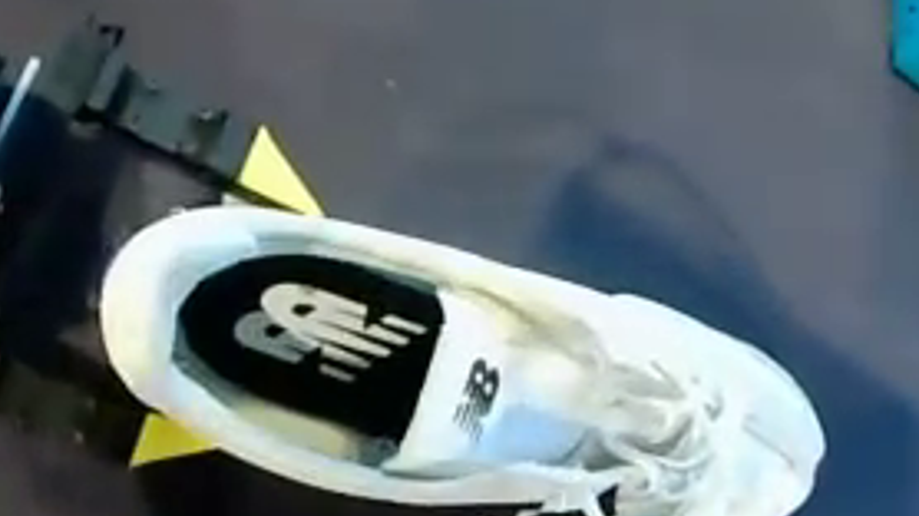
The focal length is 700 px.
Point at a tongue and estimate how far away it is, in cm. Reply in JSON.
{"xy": [500, 398], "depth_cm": 18.7}
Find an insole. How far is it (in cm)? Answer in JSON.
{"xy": [325, 339], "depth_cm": 23.4}
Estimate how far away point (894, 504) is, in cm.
33.5
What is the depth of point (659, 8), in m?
0.298
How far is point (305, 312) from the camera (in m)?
0.231
